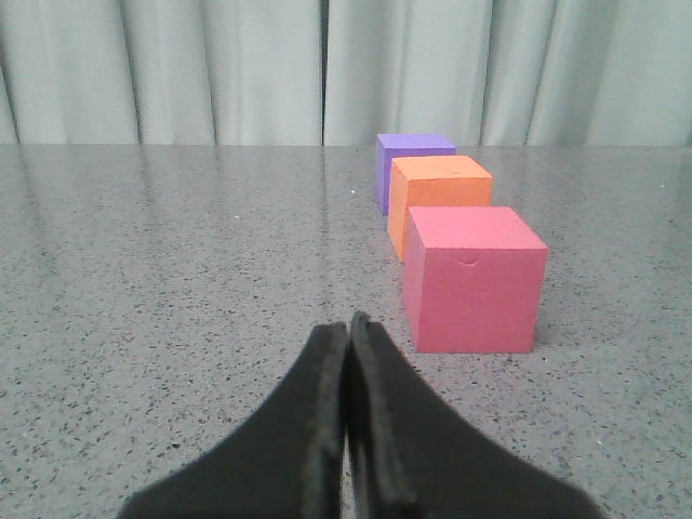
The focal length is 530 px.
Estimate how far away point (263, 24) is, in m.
0.648
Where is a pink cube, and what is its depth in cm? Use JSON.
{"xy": [477, 260], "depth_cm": 25.4}
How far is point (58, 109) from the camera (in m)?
0.677
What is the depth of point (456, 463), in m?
0.066
